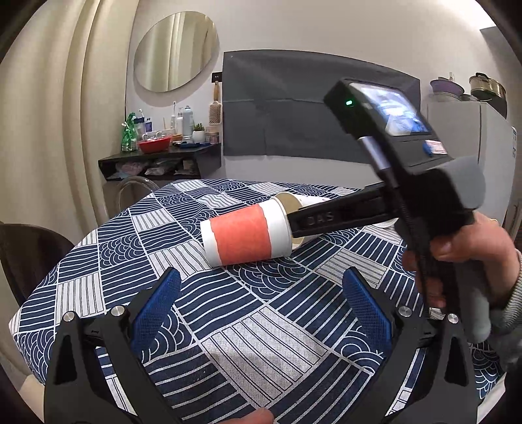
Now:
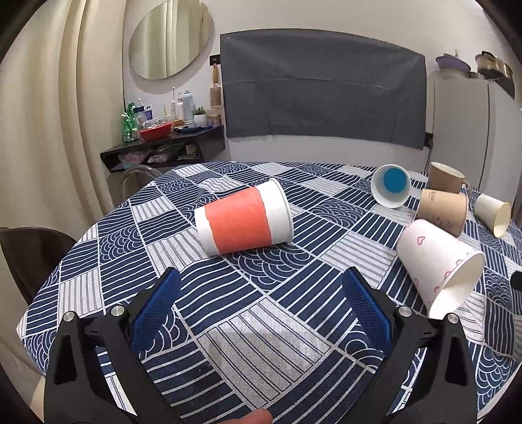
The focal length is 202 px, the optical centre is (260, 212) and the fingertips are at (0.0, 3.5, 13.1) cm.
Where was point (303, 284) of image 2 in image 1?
[300, 295]
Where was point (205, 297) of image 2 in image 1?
[207, 305]
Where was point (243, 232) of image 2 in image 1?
[246, 245]
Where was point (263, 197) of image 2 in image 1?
[266, 214]
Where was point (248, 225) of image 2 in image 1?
[251, 239]
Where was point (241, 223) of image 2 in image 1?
[244, 237]
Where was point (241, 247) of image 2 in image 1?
[242, 260]
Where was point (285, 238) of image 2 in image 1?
[284, 253]
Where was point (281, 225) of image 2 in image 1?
[281, 241]
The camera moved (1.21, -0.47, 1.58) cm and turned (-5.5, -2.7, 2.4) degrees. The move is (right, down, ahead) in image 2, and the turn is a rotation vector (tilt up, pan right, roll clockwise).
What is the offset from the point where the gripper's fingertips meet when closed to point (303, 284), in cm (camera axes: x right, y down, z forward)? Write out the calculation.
In image 1: (300, 295)
Lens distortion: too large to triangulate
Depth ≈ 17.7 cm
Right of the camera ≈ 4.0 cm
Down from the camera ≈ 6.7 cm
Offset = (right, down, depth) - fingertips = (4.0, 6.7, 17.7) - (0.0, 3.5, 13.1) = (4.0, 3.2, 4.6) cm
Between the fingers? no
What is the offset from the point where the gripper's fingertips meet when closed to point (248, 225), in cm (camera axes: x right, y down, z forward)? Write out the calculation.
In image 1: (251, 239)
Lens distortion: small
With the camera's turn undone = (251, 239) rotated by (5.5, 2.7, -2.4) degrees = (261, 220)
Parallax in x = 261 - 248 = 13 px
Pixels from centre = 261 - 260 = 1 px
Depth = (focal length · move right - pixels from centre · move ahead) / parallax = (202 · 1.21 - 1 · 1.58) / 13 = (244.42 - 1.58) / 13 = 242.84 / 13 = 18.7 cm
Right of the camera = (x - centre x) · depth / focal length = (248 - 260) · 18.7 / 202 = -1.1 cm
Down from the camera = (y - centre y) · depth / focal length = (225 - 212) · 18.7 / 202 = 1.2 cm
Offset = (right, down, depth) - fingertips = (-1.1, 1.2, 18.7) - (0.0, 3.5, 13.1) = (-1.1, -2.3, 5.6) cm
Between the fingers? no
